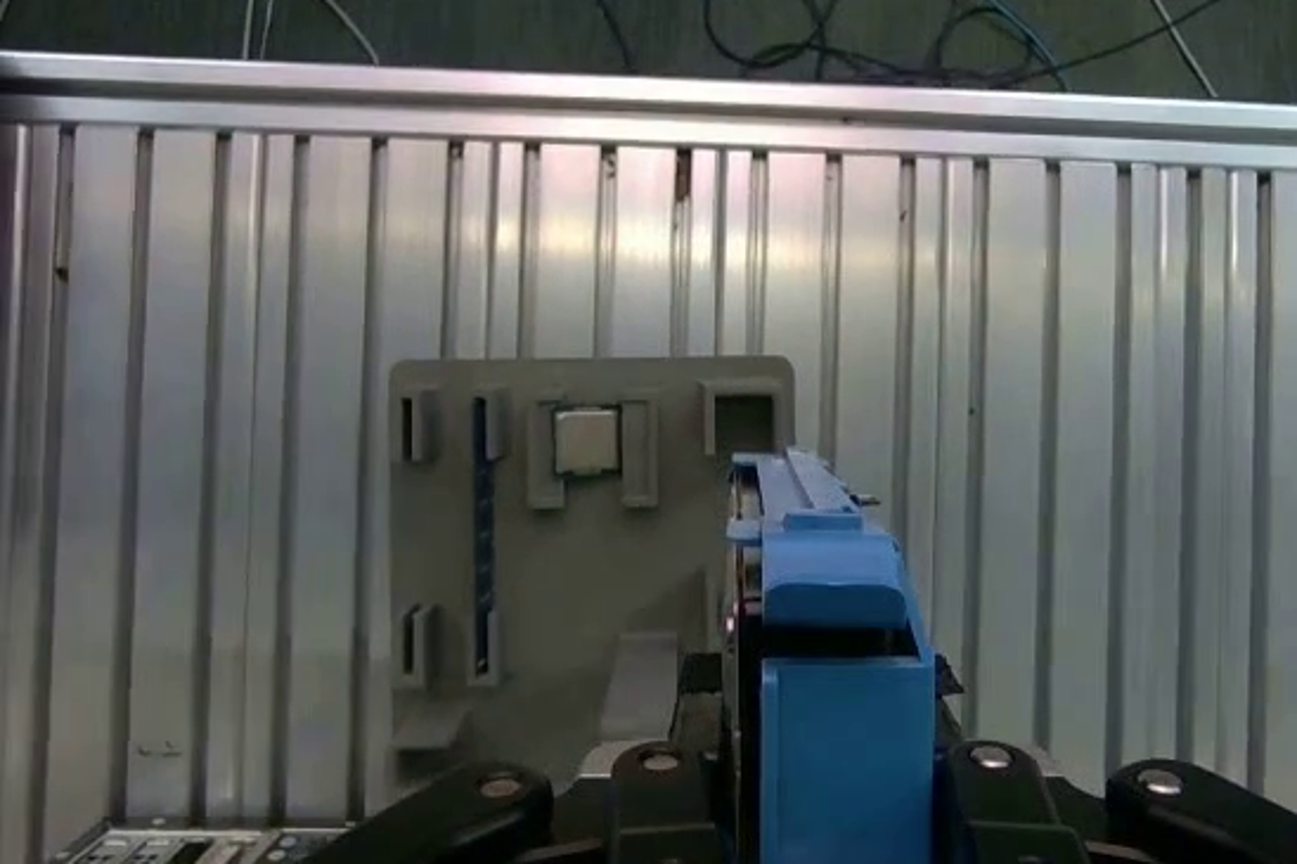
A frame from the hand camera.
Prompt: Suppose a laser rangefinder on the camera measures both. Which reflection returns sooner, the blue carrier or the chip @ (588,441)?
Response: the blue carrier

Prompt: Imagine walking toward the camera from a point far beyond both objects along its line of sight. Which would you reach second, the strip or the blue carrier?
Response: the blue carrier

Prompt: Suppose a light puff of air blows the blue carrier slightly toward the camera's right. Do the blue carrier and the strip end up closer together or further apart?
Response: further apart

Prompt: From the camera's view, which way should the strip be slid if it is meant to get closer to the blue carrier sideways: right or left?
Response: right

